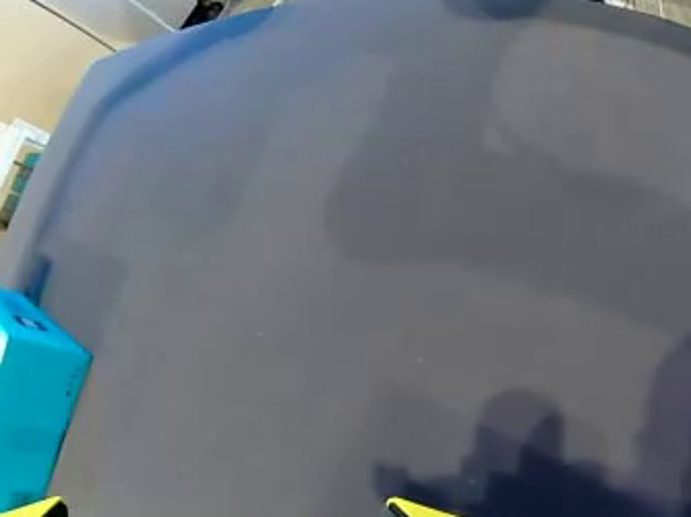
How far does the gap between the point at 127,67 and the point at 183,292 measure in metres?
0.68

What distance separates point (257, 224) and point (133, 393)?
262mm

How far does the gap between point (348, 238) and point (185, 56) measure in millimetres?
555

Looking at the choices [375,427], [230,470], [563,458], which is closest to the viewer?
[563,458]

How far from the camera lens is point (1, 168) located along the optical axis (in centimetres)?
140.2

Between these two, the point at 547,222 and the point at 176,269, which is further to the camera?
the point at 176,269

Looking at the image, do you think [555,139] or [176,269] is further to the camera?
[176,269]

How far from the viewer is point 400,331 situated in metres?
0.37

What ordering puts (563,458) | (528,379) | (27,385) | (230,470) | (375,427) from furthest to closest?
(27,385) > (230,470) > (375,427) > (528,379) > (563,458)

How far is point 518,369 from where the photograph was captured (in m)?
0.32

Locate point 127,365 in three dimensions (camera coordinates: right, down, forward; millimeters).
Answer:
(-279, 134, 501)

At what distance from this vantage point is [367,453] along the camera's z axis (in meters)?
0.34

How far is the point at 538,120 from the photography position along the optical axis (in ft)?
1.26

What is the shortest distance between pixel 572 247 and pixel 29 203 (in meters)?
1.10

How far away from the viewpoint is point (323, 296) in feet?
1.36

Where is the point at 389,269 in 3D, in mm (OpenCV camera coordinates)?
(40, 9, 396)

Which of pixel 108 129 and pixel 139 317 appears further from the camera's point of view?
pixel 108 129

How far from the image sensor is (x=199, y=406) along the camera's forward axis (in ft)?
1.40

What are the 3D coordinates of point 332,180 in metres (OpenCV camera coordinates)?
(-0.012, -0.083, 0.464)

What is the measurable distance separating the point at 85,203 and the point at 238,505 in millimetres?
625

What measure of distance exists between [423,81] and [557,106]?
0.498ft

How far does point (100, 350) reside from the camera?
53.6 centimetres

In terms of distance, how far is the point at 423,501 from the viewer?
30.3 centimetres
